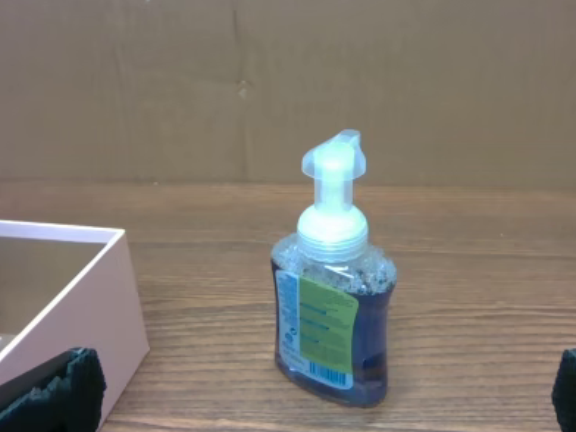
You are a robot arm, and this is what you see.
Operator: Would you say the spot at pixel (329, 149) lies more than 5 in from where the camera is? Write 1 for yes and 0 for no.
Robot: 1
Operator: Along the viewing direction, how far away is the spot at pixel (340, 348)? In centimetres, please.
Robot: Around 29.4 cm
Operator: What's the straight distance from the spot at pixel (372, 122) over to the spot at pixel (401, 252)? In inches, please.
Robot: Around 7.5 in
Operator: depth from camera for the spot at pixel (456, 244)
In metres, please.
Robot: Around 0.489 m
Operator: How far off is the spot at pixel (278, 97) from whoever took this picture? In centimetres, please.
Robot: Around 58.6 cm
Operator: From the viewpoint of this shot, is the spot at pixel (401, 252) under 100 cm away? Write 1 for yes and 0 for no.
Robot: 1
